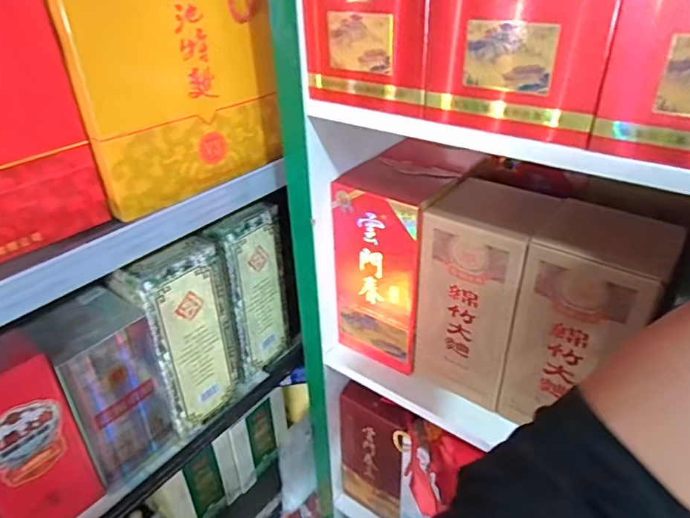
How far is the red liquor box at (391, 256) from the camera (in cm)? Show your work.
Edges: (421, 140), (348, 346)
Real size ≈ 31.9 cm
Size in the image = sqrt((421 - 348)^2 + (346 - 140)^2) = 219 px
Focal length ≈ 500 px
Distance = focal length * real size / size in the image = 500 * 31.9 / 219 = 72.8 cm
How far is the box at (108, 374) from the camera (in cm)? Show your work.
Edges: (67, 299), (152, 456)
Real size ≈ 23.3 cm
Size in the image = sqrt((152 - 67)^2 + (456 - 299)^2) = 179 px
Distance = focal length * real size / size in the image = 500 * 23.3 / 179 = 65.1 cm
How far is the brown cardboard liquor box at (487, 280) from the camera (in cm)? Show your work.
Edges: (503, 184), (440, 384)
Real size ≈ 28.1 cm
Size in the image = sqrt((503 - 440)^2 + (384 - 184)^2) = 210 px
Distance = focal length * real size / size in the image = 500 * 28.1 / 210 = 66.9 cm
